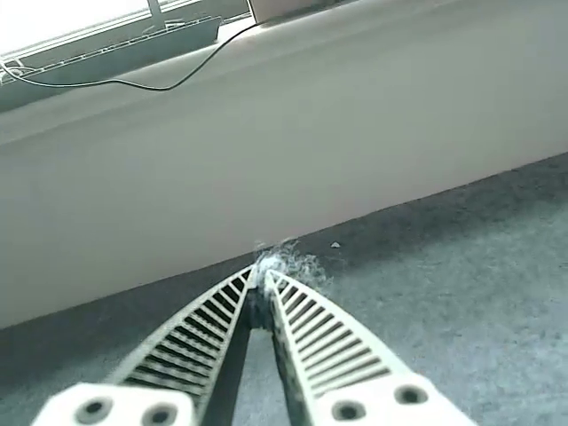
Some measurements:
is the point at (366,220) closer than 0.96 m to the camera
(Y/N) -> Y.
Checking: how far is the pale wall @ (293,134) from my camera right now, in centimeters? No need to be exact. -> 48 cm.
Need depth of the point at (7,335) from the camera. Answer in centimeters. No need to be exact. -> 52 cm.
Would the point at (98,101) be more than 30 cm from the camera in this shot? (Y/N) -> Y.
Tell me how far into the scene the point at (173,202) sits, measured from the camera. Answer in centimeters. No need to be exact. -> 51 cm.
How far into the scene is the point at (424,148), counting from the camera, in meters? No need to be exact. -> 0.52 m.
